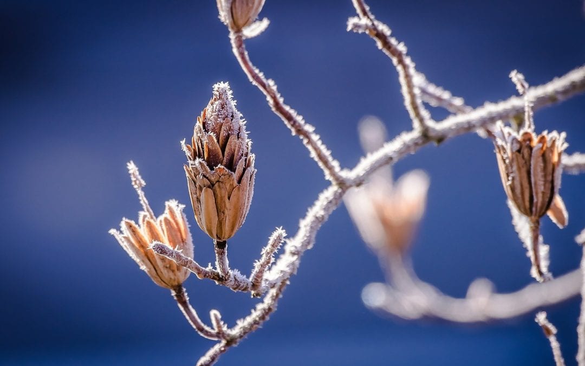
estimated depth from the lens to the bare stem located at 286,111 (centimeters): 30.3
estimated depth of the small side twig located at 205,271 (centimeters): 25.8
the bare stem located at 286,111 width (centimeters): 0.6
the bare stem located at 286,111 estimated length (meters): 0.076
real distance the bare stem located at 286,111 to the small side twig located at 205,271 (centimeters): 8.0
